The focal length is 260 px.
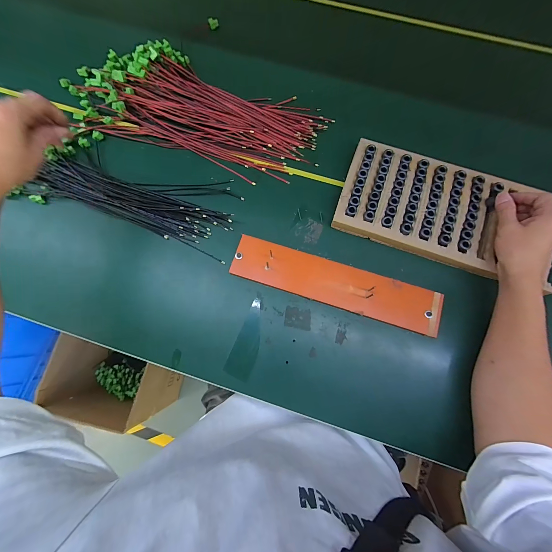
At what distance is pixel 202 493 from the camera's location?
194mm

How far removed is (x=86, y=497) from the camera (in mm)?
189

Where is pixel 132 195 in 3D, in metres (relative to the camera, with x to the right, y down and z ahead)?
(-0.259, -0.144, 0.460)

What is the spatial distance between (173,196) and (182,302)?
0.195m

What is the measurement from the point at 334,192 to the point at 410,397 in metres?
0.358

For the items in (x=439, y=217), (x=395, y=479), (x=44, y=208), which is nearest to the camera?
(x=395, y=479)

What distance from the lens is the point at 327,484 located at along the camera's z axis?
0.257 metres

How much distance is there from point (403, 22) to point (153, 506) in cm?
101.1

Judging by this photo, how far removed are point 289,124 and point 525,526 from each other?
2.039 ft

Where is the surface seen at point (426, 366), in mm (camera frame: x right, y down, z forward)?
(234, 140, 398)

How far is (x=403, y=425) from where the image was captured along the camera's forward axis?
1.251 ft

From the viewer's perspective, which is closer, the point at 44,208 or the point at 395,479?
the point at 395,479

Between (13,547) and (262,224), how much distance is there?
0.417 m

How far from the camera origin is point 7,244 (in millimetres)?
432

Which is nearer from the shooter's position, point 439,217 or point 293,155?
point 439,217

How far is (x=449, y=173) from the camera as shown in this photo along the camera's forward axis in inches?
17.43

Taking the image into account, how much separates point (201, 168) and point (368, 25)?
618 mm

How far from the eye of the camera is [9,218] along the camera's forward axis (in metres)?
0.455

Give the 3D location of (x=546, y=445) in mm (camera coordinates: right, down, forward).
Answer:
(317, 199, 300)

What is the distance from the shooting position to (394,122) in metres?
0.822

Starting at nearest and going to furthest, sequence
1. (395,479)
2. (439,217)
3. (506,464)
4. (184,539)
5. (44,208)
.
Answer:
(184,539) → (506,464) → (395,479) → (439,217) → (44,208)

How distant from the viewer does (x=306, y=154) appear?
0.488 m
